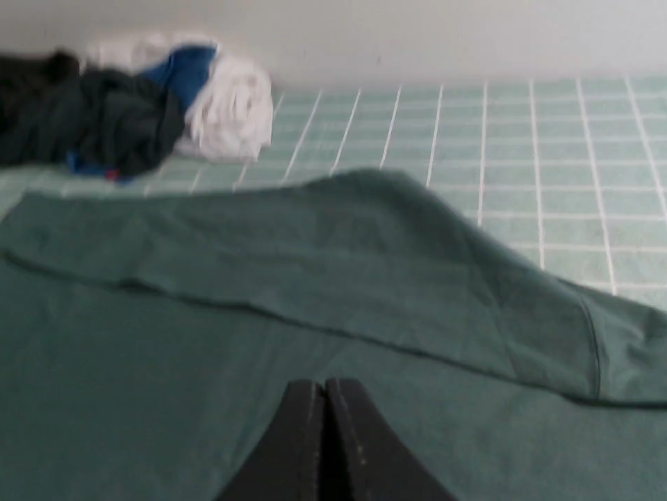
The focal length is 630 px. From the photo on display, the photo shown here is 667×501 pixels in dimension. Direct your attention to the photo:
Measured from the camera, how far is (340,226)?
0.537 m

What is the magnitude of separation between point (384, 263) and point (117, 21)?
49.1 centimetres

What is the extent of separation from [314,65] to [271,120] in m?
0.096

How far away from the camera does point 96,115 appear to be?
26.13 inches

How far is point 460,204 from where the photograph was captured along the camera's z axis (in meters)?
0.554

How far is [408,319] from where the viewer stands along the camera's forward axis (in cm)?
45.6

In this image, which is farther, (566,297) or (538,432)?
(566,297)

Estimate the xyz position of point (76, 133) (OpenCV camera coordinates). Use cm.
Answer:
(-27.9, -12.8, 67.9)

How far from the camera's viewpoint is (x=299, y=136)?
68.2 centimetres

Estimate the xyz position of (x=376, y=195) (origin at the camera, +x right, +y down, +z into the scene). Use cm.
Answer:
(3.7, -4.6, 53.9)

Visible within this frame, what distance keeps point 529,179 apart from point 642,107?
16.2 cm

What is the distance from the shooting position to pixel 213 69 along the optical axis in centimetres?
70.9

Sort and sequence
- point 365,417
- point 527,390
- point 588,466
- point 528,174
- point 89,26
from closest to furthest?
point 365,417 → point 588,466 → point 527,390 → point 528,174 → point 89,26

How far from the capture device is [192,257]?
1.750 ft

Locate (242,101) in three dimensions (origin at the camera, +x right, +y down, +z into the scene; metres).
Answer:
(-0.102, -0.166, 0.703)

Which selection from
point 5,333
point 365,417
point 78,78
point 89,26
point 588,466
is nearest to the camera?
point 365,417

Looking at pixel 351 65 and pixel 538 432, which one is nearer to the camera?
pixel 538 432

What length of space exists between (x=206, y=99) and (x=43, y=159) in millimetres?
198

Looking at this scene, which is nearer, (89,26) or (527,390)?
(527,390)

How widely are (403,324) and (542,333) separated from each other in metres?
0.093

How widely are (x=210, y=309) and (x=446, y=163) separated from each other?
26.6 centimetres

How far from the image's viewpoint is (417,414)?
39.9 centimetres

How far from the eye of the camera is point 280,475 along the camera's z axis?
81 mm
